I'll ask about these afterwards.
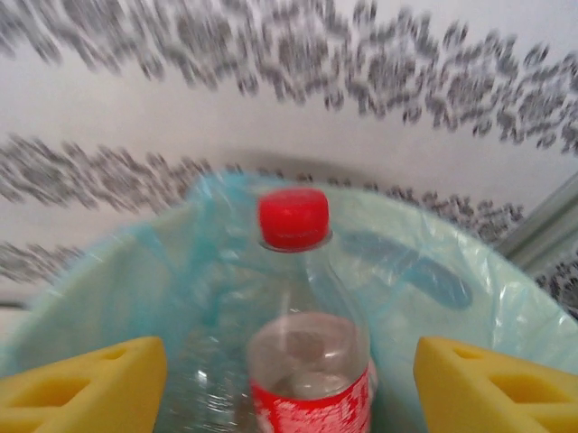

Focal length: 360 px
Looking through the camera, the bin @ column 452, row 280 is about 21.5 centimetres away.
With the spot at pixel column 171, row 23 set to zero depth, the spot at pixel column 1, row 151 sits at 5.7 centimetres.
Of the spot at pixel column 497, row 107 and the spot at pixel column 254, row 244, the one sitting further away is the spot at pixel column 497, row 107.
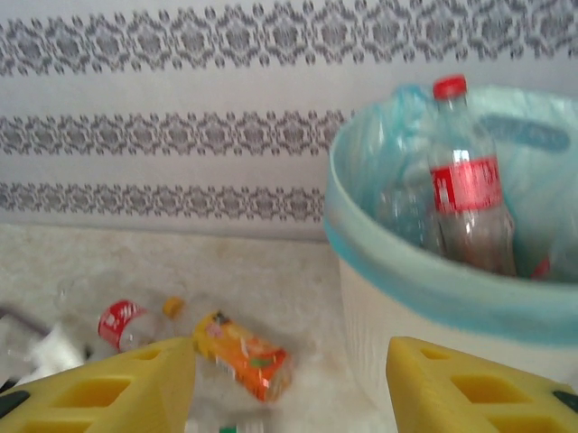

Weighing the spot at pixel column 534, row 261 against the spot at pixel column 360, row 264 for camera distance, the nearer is the spot at pixel column 360, row 264.
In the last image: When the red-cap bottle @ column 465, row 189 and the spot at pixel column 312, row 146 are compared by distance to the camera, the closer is the red-cap bottle @ column 465, row 189.
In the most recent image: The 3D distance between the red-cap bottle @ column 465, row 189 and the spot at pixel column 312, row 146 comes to 24.9 centimetres.
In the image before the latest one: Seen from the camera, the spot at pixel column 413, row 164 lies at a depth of 29.3 centimetres.
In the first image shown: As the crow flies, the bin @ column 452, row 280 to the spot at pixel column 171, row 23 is 22.4 centimetres.
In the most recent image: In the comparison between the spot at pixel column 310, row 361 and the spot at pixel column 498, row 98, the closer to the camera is the spot at pixel column 498, row 98.
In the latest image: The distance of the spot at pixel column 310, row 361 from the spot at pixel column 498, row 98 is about 38.0 centimetres.
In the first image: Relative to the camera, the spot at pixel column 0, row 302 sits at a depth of 40.3 centimetres.
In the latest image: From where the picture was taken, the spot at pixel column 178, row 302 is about 50.9 centimetres away.
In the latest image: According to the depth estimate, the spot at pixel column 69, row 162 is 61.5 centimetres from the camera.
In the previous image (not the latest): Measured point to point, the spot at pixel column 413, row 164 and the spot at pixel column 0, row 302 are 46.9 centimetres apart.
